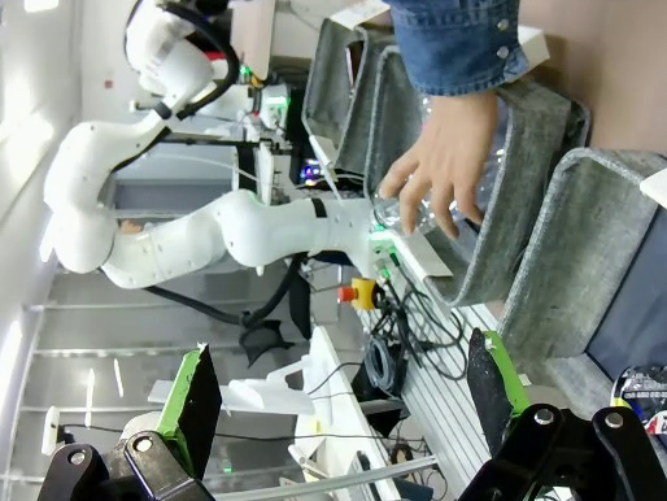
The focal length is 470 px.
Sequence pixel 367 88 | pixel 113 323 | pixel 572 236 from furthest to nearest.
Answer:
1. pixel 113 323
2. pixel 367 88
3. pixel 572 236

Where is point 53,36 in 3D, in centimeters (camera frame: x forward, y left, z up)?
(369.4, 272.1, 207.8)

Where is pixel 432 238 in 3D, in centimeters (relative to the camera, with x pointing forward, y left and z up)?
(58.8, -12.6, 1.5)

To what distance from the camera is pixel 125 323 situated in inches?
147.59

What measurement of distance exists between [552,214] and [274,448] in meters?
3.404

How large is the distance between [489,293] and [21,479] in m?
3.076

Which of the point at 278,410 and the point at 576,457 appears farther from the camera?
the point at 278,410

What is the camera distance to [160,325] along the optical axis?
385.3cm

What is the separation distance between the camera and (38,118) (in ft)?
11.696

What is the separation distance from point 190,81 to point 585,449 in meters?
0.827

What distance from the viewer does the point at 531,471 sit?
0.079 m

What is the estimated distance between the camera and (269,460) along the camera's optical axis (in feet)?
10.563

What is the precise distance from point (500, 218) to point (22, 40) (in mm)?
4101

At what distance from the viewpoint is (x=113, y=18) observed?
172.23 inches

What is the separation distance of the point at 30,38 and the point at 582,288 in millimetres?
4344

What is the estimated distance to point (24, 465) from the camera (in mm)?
2384

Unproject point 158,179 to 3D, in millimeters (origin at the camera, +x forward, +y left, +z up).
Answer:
(5028, 1966, 794)

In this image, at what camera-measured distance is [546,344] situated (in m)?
0.410

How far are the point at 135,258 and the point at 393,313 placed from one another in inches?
22.39

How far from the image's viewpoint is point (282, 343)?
3.316 metres

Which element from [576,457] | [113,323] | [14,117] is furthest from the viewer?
[113,323]

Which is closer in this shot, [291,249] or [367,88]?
[367,88]

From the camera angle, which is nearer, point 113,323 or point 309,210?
point 309,210
